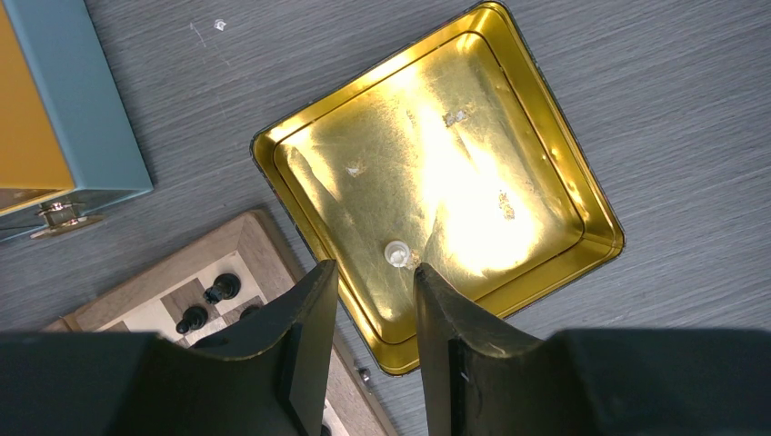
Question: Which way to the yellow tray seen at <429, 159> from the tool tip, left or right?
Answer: right

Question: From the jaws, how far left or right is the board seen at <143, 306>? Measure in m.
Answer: 0.157 m to the left

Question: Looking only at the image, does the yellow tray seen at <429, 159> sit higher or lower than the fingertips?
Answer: higher

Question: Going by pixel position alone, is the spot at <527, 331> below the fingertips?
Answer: yes

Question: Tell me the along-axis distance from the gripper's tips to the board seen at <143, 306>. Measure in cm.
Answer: 4.4 cm

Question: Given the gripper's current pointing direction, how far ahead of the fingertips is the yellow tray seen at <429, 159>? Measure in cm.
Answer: 13.0 cm

